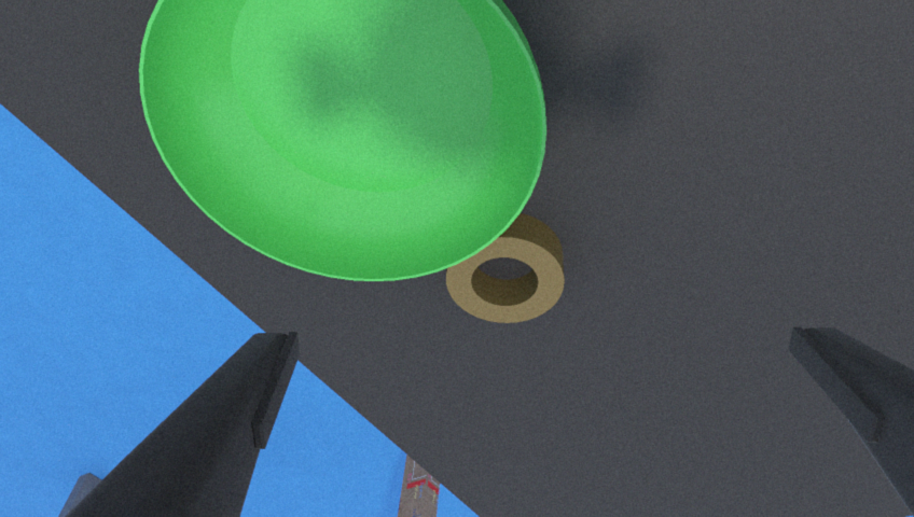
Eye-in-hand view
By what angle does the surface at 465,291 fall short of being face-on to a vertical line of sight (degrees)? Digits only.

0

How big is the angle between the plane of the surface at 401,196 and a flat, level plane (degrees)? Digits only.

38

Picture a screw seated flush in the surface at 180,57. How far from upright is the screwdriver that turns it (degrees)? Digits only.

59

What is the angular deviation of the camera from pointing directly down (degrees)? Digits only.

42

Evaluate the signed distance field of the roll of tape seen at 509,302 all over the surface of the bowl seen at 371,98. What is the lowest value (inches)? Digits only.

0.6

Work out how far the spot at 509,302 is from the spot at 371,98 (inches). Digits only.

4.8

